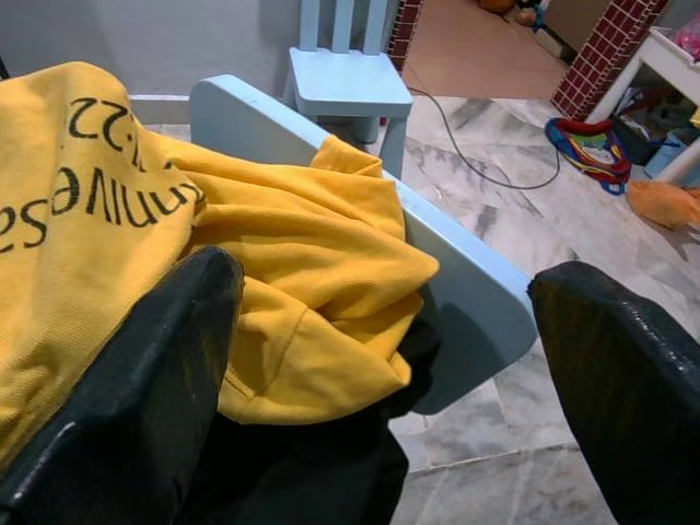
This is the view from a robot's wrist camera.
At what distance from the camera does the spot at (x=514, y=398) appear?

958 mm.

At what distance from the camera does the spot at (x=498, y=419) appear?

927 mm.

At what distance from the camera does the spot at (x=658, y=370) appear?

63 mm.

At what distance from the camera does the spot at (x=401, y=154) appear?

1173 mm.

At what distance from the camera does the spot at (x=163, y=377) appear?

62 mm.

